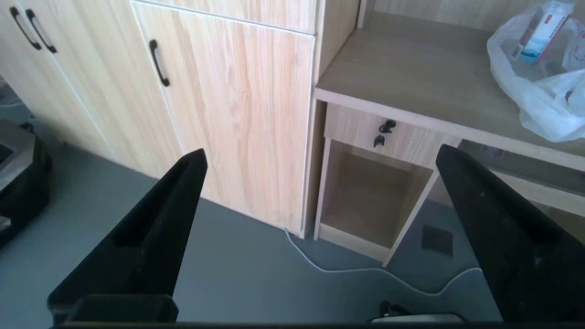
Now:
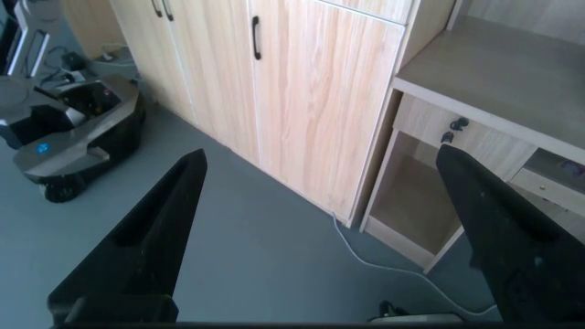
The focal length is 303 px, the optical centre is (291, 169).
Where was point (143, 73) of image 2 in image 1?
[36, 113]
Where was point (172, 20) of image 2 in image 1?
[55, 52]
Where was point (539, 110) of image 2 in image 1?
[456, 101]
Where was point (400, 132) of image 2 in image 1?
[333, 141]
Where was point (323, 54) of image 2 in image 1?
[236, 72]
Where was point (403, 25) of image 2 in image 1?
[313, 34]
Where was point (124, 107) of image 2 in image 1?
[20, 158]
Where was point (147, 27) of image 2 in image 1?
[27, 62]
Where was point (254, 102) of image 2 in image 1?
[174, 130]
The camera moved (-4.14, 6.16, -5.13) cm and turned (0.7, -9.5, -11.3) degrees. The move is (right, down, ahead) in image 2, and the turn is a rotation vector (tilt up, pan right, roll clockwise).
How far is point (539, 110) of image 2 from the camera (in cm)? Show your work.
Same point in image 1: (456, 101)
Lens distortion: small
With the camera's turn undone = (456, 101) rotated by (-0.7, 9.5, 11.3) degrees = (539, 140)
Parallax in y = 140 - 110 = 30 px
Pixels from centre = 140 - 169 = -29 px
Depth = (focal length * move down - pixels from centre * move ahead) / parallax = (303 * 6.16 - (-29) * (-5.13)) / 30 = (1866.48 - 148.77) / 30 = 1717.71 / 30 = 57.3 cm
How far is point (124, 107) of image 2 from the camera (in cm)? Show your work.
Same point in image 1: (20, 158)
Lens distortion: small
With the camera's turn undone = (20, 158) rotated by (-0.7, 9.5, 11.3) degrees = (105, 121)
Parallax in x = 105 - 124 = -19 px
Pixels from centre = 105 - 291 = -186 px
Depth = (focal length * move right - pixels from centre * move ahead) / parallax = (303 * (-4.14) - (-186) * (-5.13)) / (-19) = (-1254.42 - 954.18) / (-19) = -2208.6 / (-19) = 116.2 cm
